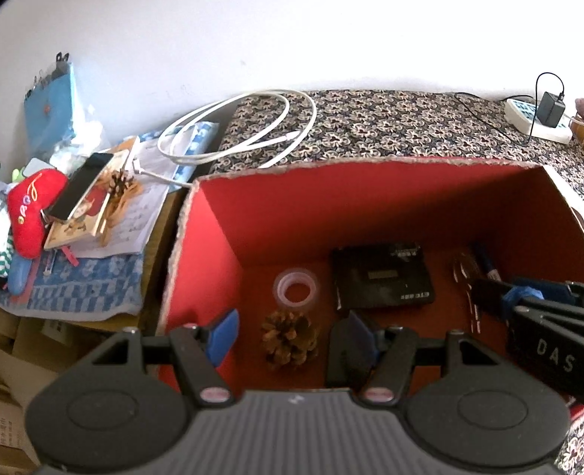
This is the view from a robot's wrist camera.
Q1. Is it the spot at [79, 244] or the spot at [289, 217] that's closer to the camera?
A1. spot at [289, 217]

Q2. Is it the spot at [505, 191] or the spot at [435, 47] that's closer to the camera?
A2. spot at [505, 191]

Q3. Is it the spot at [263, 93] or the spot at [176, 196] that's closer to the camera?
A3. spot at [176, 196]

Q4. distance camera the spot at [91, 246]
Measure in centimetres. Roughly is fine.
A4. 34

